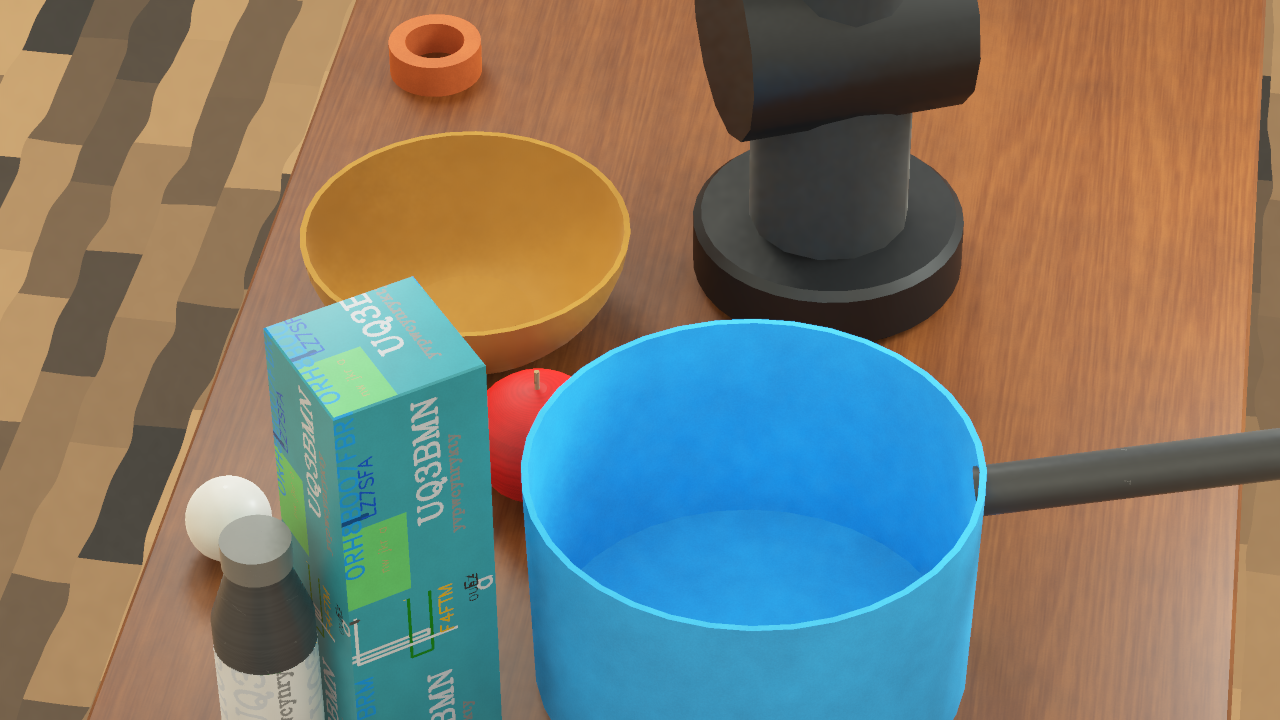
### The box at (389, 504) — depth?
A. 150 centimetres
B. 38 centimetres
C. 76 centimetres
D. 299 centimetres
A.

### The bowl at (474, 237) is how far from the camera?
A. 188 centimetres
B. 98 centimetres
A.

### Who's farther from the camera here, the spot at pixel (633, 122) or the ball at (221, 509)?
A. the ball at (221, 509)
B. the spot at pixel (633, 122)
B.

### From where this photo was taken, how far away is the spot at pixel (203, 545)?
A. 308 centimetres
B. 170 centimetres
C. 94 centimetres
B.

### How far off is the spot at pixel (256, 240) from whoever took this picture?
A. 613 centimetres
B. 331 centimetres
B.

